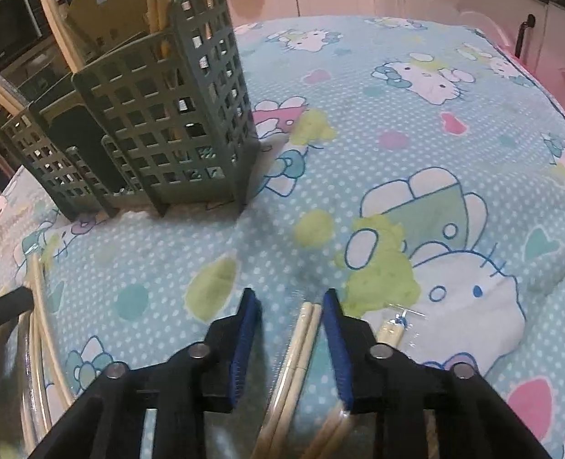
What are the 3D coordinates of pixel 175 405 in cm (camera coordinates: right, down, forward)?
(-2.5, 4.1, 5.3)

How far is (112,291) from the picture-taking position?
142 mm

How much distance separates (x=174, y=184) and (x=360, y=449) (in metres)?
0.164

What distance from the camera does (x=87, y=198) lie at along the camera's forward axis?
17.4 centimetres

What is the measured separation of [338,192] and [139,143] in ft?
0.362

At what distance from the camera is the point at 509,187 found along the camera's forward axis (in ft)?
0.417

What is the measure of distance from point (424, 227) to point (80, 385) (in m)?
0.208

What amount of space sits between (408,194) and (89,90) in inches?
6.73

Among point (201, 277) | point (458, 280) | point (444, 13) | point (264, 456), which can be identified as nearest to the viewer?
point (264, 456)

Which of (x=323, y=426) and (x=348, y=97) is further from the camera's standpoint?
(x=348, y=97)

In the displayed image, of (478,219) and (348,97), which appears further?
(348,97)

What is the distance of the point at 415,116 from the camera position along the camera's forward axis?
183 mm

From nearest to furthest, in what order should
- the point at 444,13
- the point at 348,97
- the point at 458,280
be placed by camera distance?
the point at 458,280
the point at 348,97
the point at 444,13

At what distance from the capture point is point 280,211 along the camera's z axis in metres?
0.150

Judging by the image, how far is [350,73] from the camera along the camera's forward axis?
0.238 m

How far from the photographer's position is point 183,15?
0.080 metres

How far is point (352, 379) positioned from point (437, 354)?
54 millimetres

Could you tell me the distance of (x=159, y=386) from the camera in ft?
0.194

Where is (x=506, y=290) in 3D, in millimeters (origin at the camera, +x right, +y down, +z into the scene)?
(105, 29, 98)

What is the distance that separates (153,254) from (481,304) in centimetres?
17.5

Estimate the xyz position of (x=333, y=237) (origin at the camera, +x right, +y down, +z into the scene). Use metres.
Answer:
(0.025, 0.004, 0.135)

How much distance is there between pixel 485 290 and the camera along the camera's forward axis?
0.340 feet
